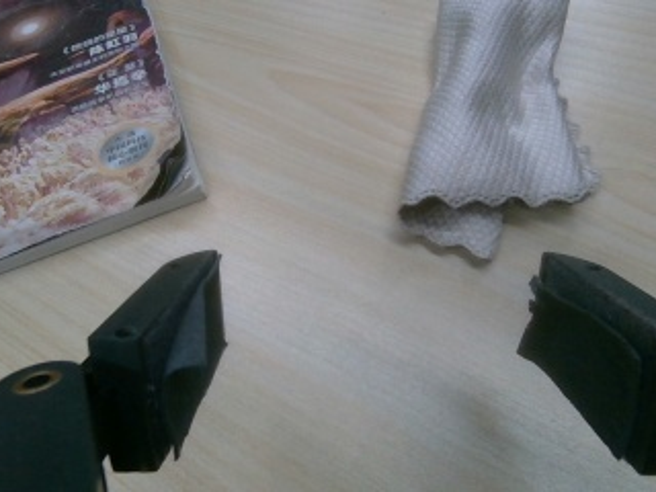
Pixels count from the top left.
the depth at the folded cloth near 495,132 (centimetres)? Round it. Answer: around 18 centimetres
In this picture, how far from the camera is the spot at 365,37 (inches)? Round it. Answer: around 9 inches
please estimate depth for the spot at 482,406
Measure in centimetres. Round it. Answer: around 13 centimetres
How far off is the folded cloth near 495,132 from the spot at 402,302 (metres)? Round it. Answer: around 0.08 metres
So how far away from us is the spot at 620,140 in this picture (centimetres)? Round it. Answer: around 18 centimetres
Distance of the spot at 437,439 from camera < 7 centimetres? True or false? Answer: false
